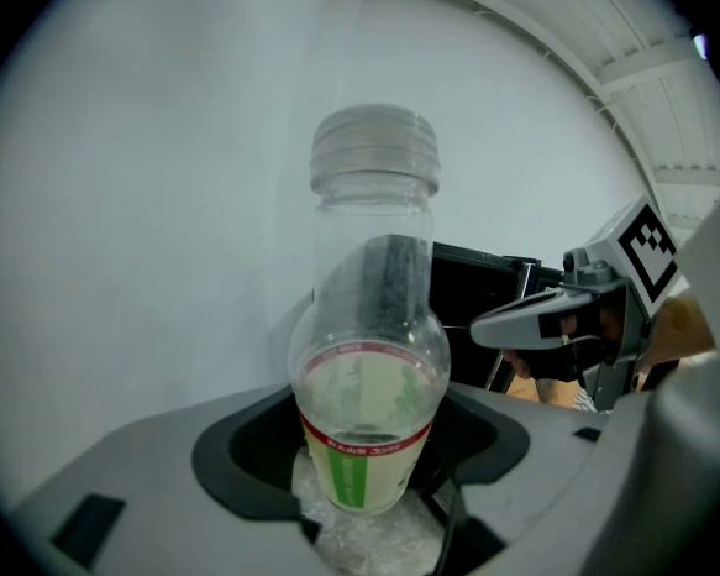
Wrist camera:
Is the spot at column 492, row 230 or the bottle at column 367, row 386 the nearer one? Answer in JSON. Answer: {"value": "bottle at column 367, row 386"}
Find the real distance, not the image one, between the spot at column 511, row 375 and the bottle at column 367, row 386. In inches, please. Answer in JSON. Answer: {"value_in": 21.2}
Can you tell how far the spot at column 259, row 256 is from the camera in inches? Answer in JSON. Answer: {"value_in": 20.2}
